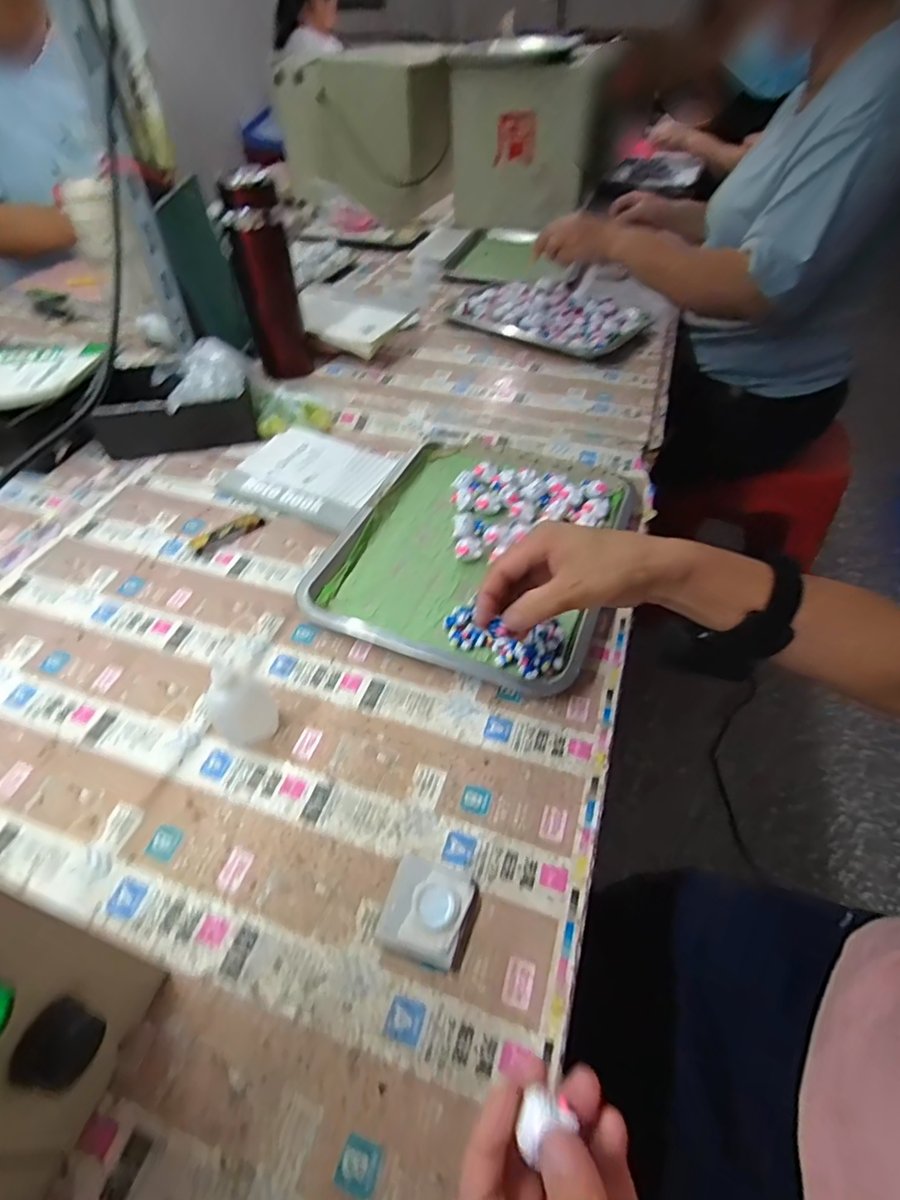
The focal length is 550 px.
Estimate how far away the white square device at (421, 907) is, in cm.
33.5
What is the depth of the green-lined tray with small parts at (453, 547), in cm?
54.4
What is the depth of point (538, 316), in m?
0.817
